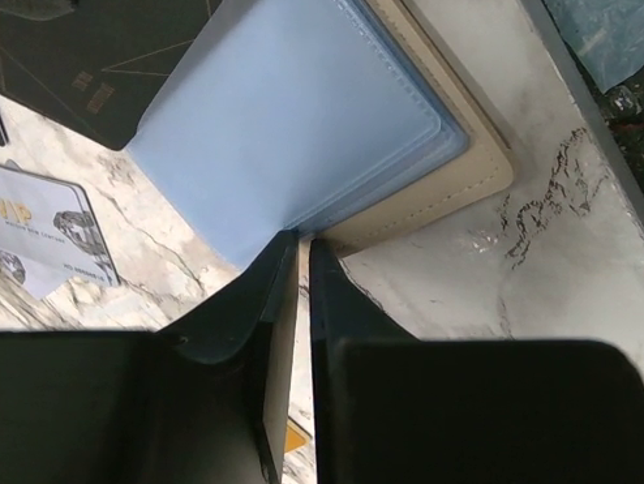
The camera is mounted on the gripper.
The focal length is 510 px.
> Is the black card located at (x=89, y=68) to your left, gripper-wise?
Yes.
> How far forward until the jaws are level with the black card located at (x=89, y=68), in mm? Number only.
25
